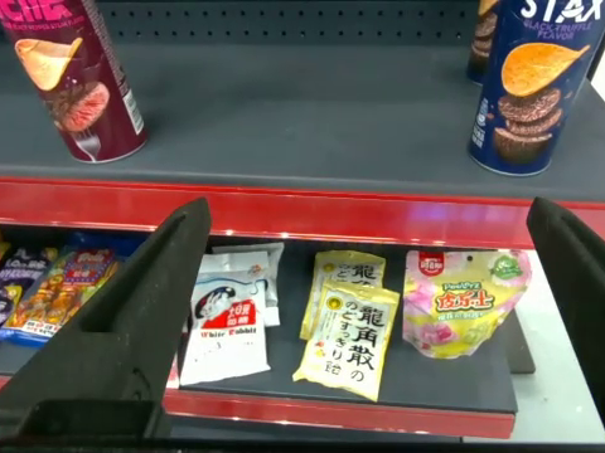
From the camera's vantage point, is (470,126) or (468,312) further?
(468,312)

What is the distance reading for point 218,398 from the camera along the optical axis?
2.176 ft

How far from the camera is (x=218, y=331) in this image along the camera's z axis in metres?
0.698

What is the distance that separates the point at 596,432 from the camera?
1.083 m

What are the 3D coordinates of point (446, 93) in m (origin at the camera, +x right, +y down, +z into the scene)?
(0.152, -0.140, 0.427)

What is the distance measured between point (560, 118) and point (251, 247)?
633 mm

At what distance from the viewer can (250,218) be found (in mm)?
339

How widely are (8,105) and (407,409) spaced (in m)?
0.648

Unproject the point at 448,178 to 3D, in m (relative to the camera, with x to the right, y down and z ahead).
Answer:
(0.114, -0.038, 0.319)

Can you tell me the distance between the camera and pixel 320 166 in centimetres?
33.9

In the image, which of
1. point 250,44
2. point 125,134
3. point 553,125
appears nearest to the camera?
point 553,125

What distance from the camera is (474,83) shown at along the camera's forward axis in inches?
17.36

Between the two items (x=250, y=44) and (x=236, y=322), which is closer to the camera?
(x=250, y=44)

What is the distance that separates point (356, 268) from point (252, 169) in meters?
0.475

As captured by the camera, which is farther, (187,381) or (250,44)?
(187,381)

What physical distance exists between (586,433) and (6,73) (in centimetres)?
149.1

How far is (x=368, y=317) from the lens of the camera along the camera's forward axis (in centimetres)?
70.5

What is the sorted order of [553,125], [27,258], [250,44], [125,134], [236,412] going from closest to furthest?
[553,125] → [125,134] → [250,44] → [236,412] → [27,258]

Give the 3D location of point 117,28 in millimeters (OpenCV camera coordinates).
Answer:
(-251, -272, 591)

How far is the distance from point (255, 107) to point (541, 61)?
26.4cm

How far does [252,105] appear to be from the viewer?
0.433 metres

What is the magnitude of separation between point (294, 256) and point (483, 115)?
0.571m

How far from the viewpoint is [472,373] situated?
0.652 metres
